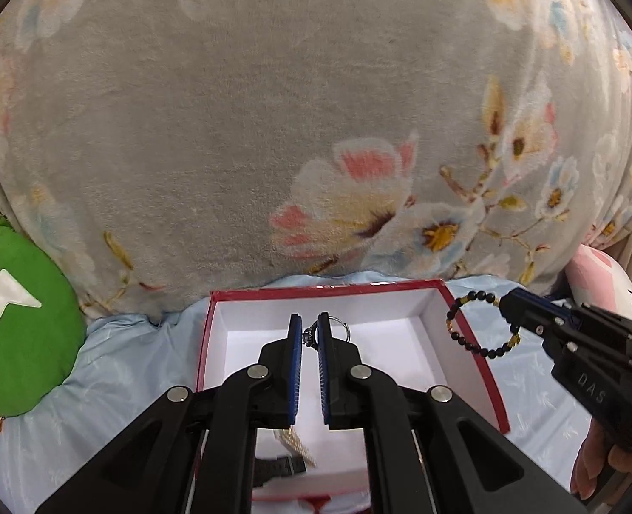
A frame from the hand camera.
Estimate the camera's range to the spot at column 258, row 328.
36.7 centimeters

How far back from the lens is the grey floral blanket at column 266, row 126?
22.5 centimeters

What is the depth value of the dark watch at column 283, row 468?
20.3 centimeters

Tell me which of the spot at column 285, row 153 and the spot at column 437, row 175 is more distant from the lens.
the spot at column 437, row 175

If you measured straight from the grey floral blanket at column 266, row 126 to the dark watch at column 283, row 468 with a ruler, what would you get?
34.3 centimeters

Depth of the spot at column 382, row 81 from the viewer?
20.6 centimeters

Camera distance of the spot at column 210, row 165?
24.1 centimeters

